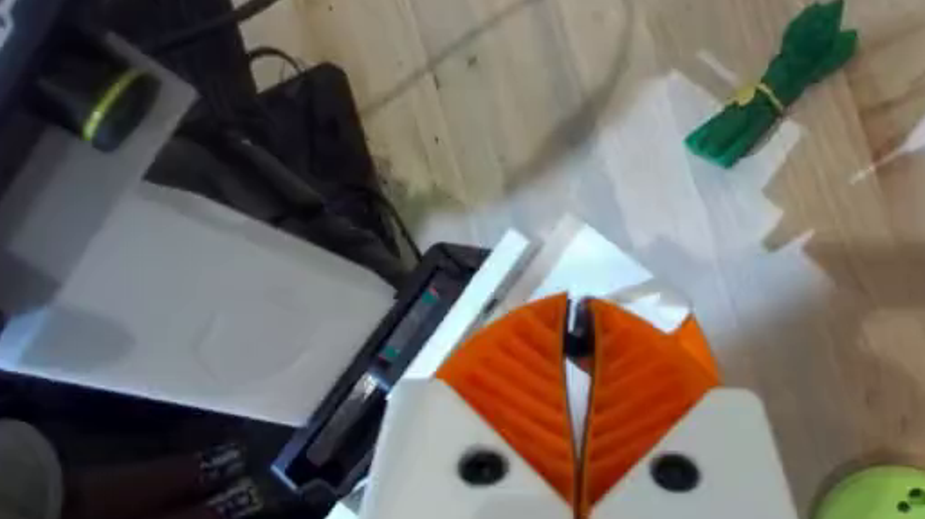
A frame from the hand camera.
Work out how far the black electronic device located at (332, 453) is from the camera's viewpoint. 22.1 cm
